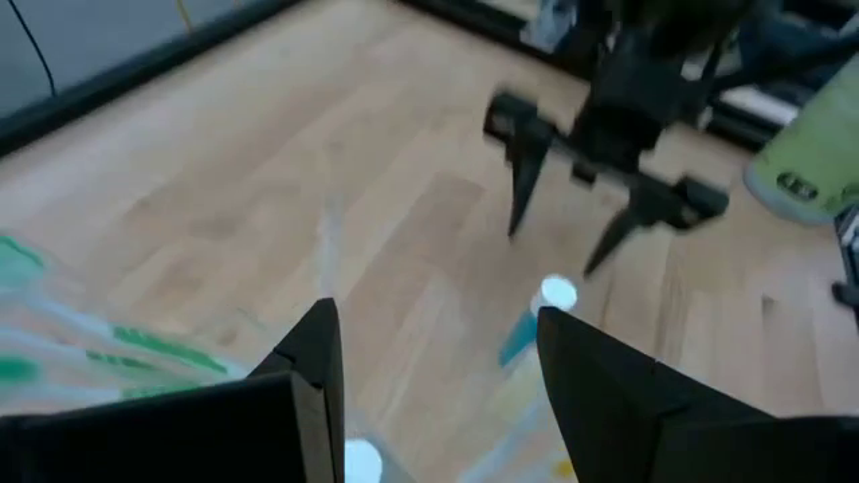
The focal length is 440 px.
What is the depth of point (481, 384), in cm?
31.4
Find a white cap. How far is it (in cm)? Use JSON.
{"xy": [559, 294], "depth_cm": 26.2}
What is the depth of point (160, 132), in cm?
40.5
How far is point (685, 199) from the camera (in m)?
0.298
